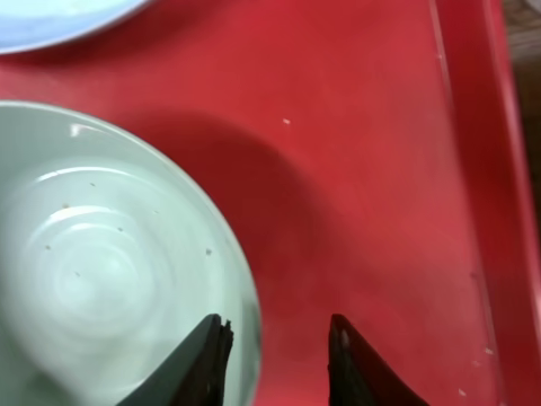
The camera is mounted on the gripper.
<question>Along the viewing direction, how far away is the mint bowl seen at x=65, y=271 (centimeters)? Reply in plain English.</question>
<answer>It's 13.5cm away.</answer>
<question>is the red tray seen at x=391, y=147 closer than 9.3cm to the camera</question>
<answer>no</answer>
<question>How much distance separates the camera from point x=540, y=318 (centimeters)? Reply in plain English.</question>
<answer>Around 13.5cm.</answer>
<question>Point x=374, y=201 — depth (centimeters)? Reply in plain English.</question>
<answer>The depth is 14.1cm.</answer>
